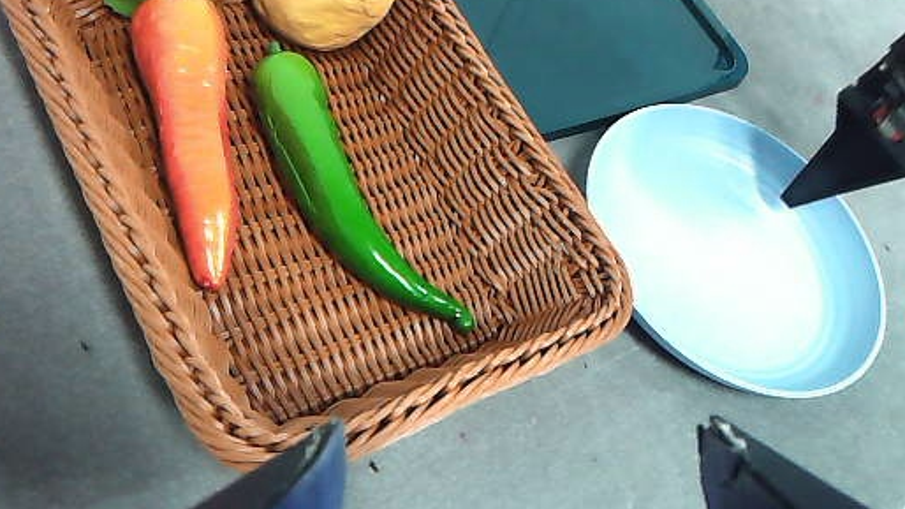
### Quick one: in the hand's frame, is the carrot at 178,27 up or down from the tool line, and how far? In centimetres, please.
5.4 up

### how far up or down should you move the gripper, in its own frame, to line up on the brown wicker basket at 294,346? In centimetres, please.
7.1 down

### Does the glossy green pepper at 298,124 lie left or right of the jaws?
left

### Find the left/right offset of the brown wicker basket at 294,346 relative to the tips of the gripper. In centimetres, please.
9.7 to the left

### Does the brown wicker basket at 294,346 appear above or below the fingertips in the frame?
Above.

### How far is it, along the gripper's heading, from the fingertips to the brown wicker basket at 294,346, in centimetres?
19.2

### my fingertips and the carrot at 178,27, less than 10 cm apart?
No.

